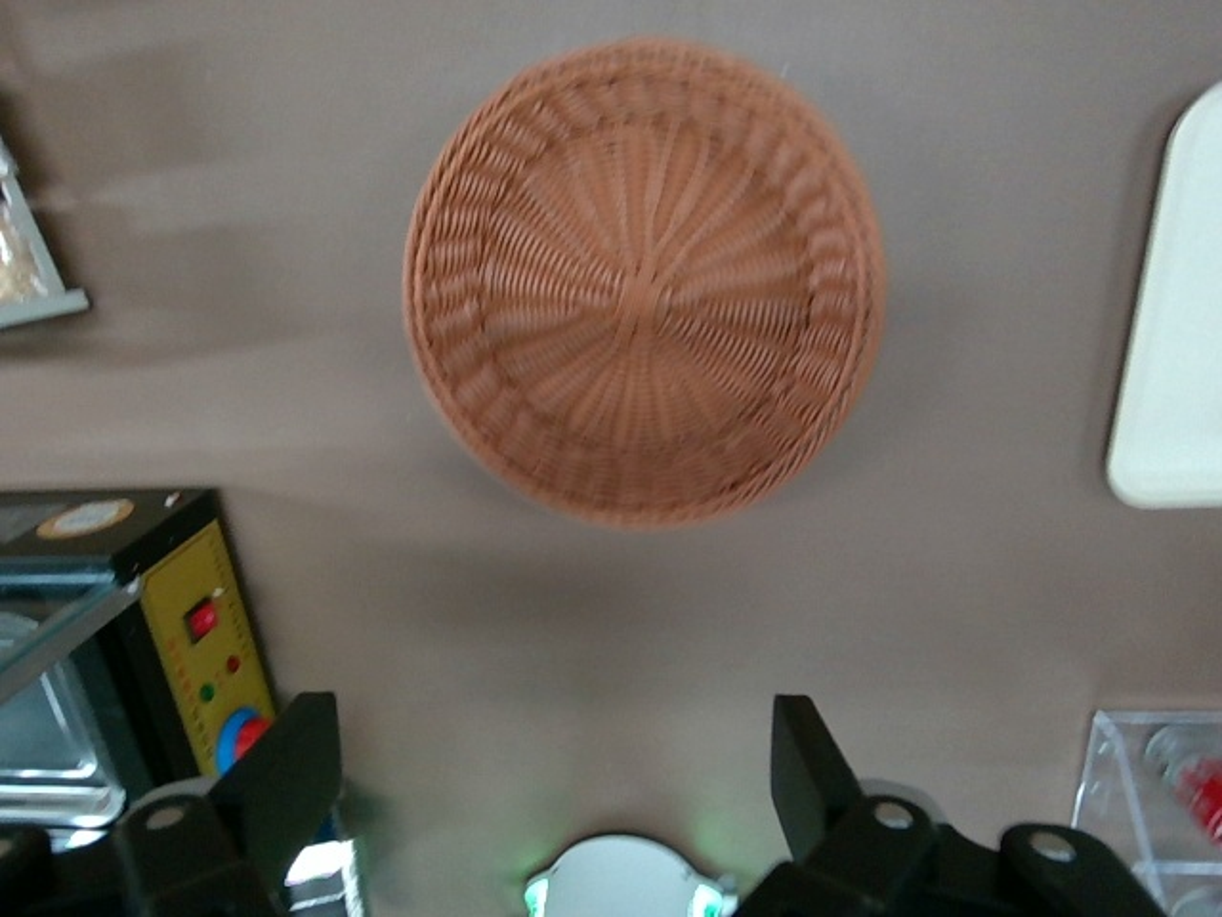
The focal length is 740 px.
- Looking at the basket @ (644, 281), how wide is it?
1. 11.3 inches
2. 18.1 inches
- 1
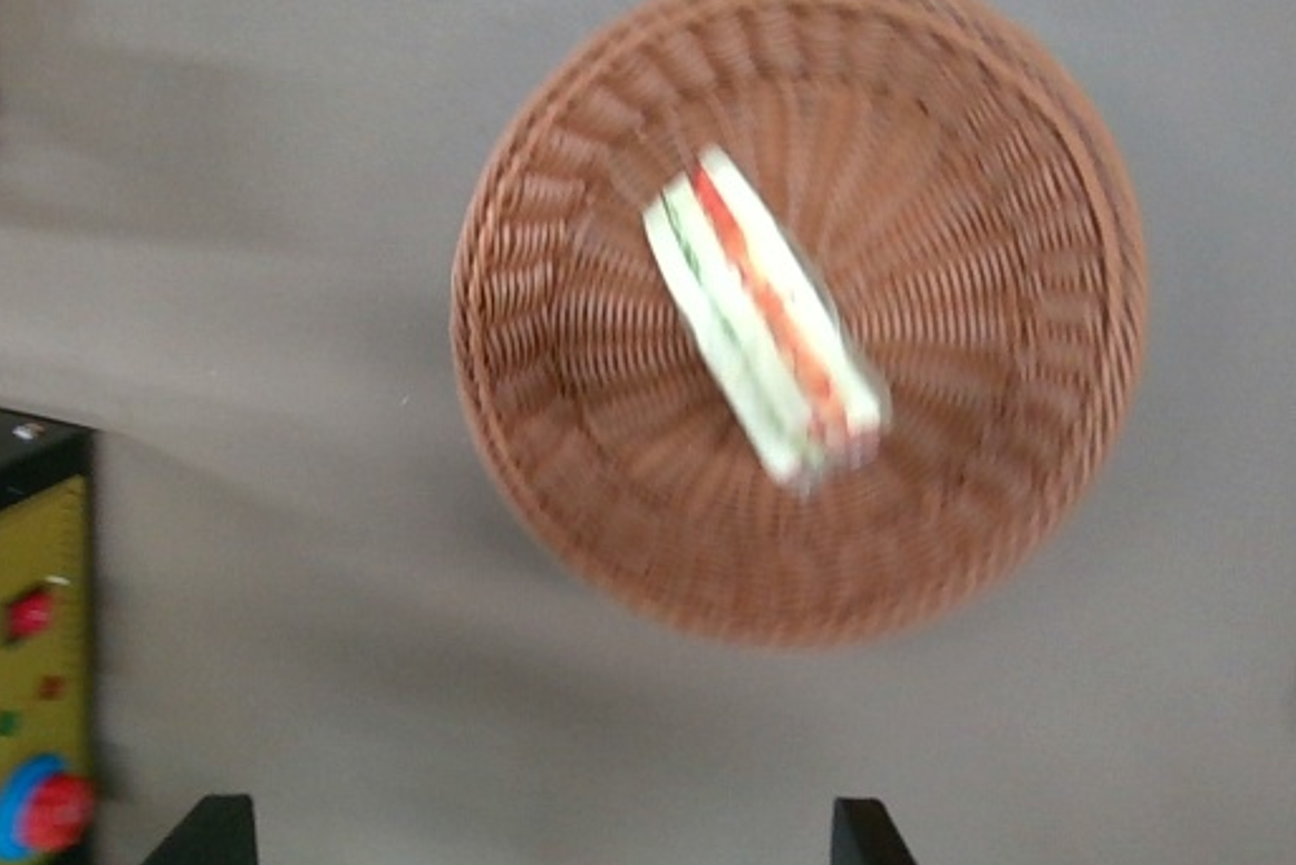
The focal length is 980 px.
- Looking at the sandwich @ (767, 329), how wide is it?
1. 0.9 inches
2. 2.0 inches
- 2
